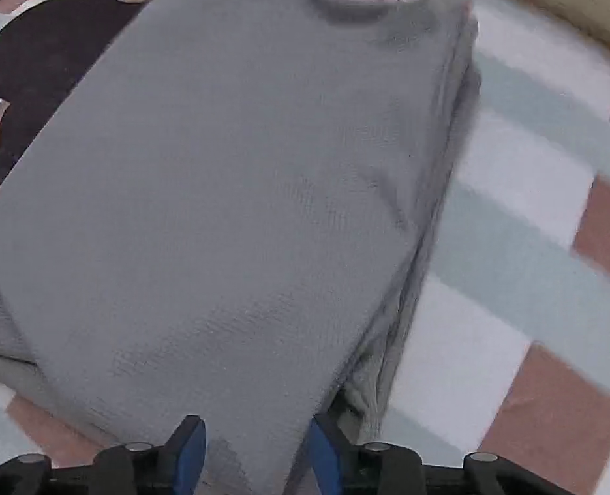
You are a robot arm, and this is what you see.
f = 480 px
* **d(the checked bedspread at 557,283, point 85,345):** 9.7 in
* **greater camera distance (the checked bedspread at 557,283, point 288,349):** The checked bedspread at 557,283
* **camera range to point 537,367:** 8.7 in
